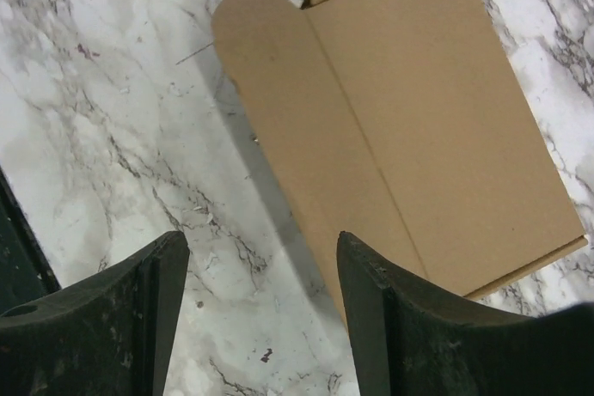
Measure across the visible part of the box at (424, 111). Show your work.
True size ≈ 13.9 cm
Edge pixels: (277, 178), (512, 72)
Size in pixels = √((512 − 277)² + (178 − 72)²) = 258 px
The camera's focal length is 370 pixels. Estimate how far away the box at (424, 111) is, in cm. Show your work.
Depth = focal length × true size ÷ size in pixels = 370 × 13.9 ÷ 258 = 19.9 cm
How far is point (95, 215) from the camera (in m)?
0.227
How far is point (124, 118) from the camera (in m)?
0.230
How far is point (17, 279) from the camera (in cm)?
22.2
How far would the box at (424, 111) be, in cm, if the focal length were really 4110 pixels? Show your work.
Depth = focal length × true size ÷ size in pixels = 4110 × 13.9 ÷ 258 = 221.4 cm
